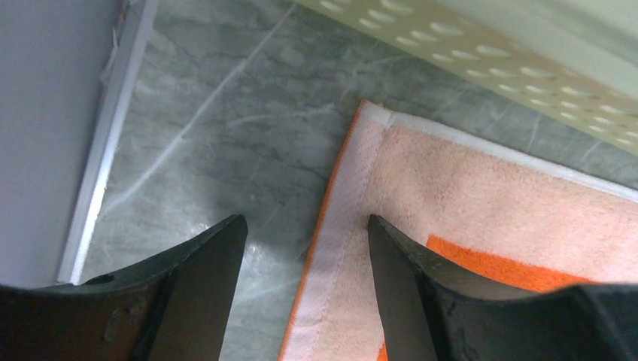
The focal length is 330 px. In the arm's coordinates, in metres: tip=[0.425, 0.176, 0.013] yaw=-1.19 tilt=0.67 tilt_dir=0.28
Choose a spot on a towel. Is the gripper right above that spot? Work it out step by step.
Towel: at (533, 222)
Spot straight below the gripper: (304, 216)
Error right in the picture ~ 0.119 m
Error up in the picture ~ -0.004 m
Picture right, in the arm's axes = (cos(yaw), sin(yaw)) = (cos(-1.19), sin(-1.19)) = (0.372, -0.928)
Picture up, in the arm's axes = (-sin(yaw), cos(yaw)) = (0.928, 0.372)
Move = error right * picture right + error up * picture up = 0.119 * (0.372, -0.928) + (-0.004) * (0.928, 0.372) = (0.041, -0.112) m
Goal = tip + move = (0.425, 0.176) + (0.041, -0.112) = (0.466, 0.064) m
Length of the move = sqrt(0.041**2 + (-0.112)**2) = 0.119 m
Lined up (within 0.02 m)? 0.119 >= 0.02, so no
